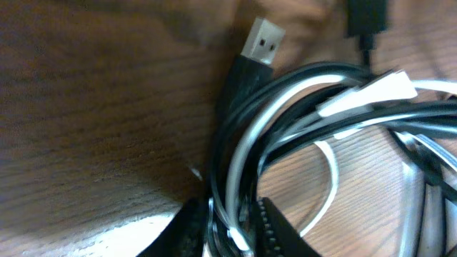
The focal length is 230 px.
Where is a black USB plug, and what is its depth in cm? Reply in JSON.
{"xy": [251, 71], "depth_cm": 8.6}
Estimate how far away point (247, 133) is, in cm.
9.1
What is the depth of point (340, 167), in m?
0.149
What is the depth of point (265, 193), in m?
0.123
